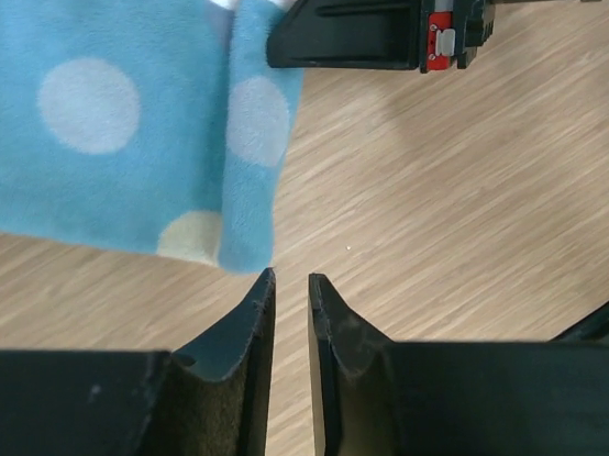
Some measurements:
<question>Does the point at <26, 252> sit beyond the 400 millimetres mark from the camera?</question>
<answer>nope</answer>
<question>What's the depth to the point at <344, 23>? In millimetres, please. Leave out the unit.</question>
<answer>190</answer>
<question>What's the distance from my viewpoint to the point at <544, 191>? In millimetres, please. Leave out the unit.</question>
<answer>286</answer>
